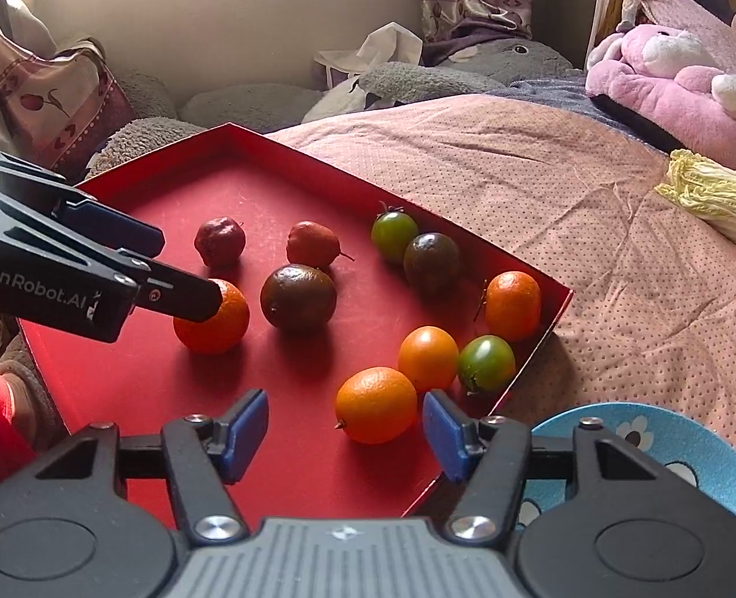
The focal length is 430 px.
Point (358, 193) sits 0.307 m from the camera.
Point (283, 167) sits 0.346 m from the camera.
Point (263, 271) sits 0.271 m from the camera.
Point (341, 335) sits 0.237 m from the camera.
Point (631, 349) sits 0.234 m from the camera.
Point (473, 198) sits 0.360 m from the camera.
